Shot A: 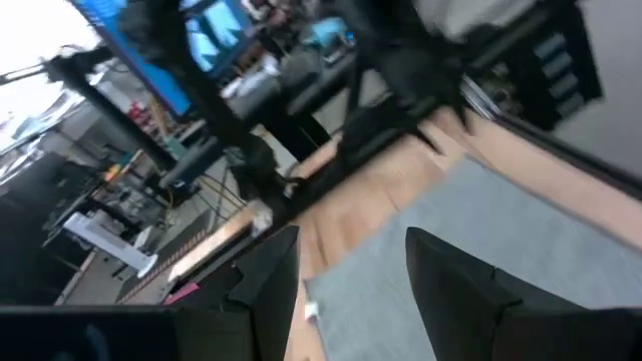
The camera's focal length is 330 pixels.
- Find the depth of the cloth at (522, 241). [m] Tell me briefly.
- 0.314 m or so.
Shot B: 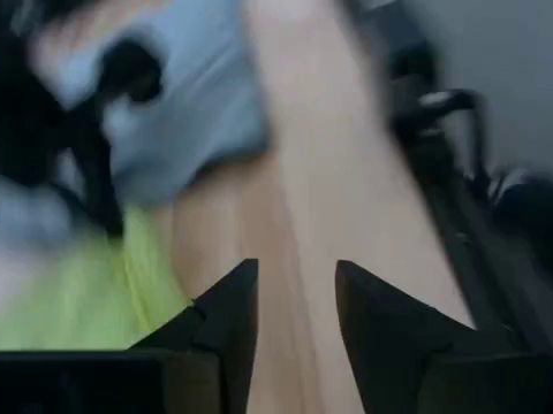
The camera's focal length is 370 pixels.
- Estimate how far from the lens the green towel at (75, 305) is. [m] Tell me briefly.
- That's 0.225 m.
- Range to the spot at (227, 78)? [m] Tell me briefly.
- Around 0.287 m.
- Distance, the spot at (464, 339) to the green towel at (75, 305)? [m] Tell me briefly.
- The distance is about 0.229 m.
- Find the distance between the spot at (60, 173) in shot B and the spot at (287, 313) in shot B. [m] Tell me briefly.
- Best guess: 0.182 m.
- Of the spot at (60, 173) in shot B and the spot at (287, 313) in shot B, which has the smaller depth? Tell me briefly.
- The spot at (287, 313) in shot B, I think.
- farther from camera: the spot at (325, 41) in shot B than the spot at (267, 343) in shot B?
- Yes
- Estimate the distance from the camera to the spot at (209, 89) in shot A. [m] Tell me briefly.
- 0.497 m, roughly.
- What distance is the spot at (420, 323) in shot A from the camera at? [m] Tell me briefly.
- Its depth is about 0.326 m.
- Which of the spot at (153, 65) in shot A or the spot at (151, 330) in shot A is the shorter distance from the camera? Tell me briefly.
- Pretty sure it's the spot at (151, 330) in shot A.
